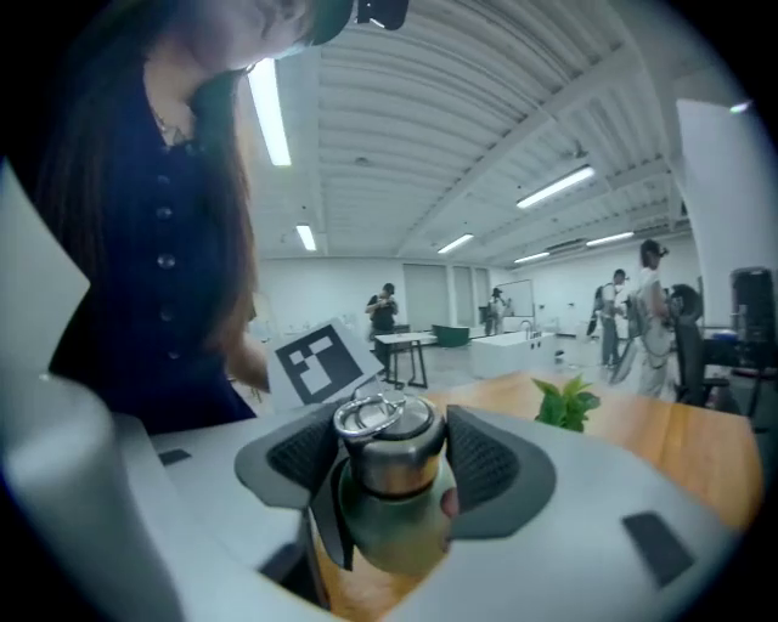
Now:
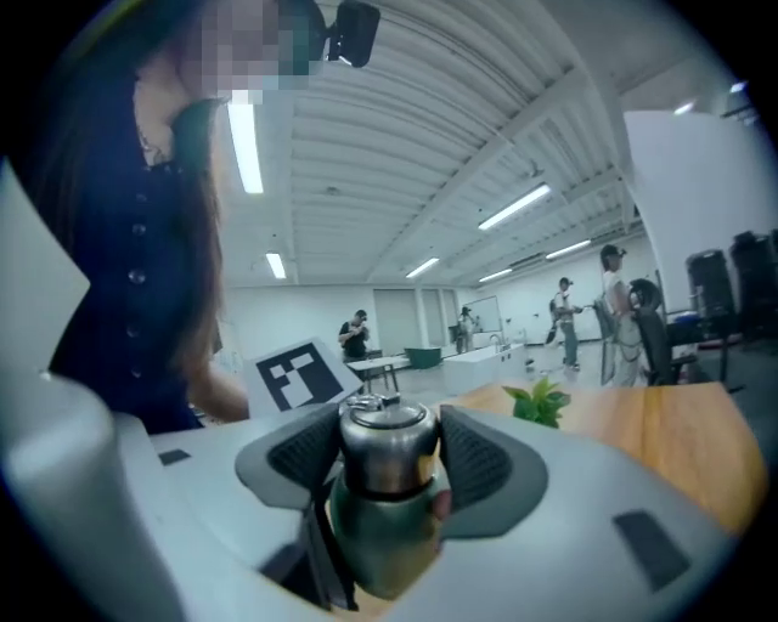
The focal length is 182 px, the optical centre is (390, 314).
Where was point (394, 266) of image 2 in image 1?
[426, 241]
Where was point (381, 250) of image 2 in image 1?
[412, 224]
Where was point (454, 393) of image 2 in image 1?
[479, 375]
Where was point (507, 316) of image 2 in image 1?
[541, 302]
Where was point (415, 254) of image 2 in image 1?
[448, 229]
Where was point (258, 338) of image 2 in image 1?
[289, 308]
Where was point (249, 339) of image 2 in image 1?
[281, 309]
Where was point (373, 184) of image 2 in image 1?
[406, 154]
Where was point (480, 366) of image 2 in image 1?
[508, 351]
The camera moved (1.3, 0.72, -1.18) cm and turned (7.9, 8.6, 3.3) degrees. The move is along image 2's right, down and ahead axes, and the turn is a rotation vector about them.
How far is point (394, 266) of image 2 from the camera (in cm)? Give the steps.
Same point in image 1: (426, 241)
Lens distortion: small
Without the rotation = (426, 241) rotated by (-7.9, -8.6, -3.3) degrees = (394, 269)
Parallax in y = 269 - 266 = 3 px, too small to triangulate
Depth by eye ~ 477.6 cm
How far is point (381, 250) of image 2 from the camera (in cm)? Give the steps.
Same point in image 1: (412, 224)
Lens distortion: small
Without the rotation = (412, 224) rotated by (-7.9, -8.6, -3.3) degrees = (380, 253)
Parallax in y = 253 - 250 = 3 px, too small to triangulate
Depth by eye ~ 396.7 cm
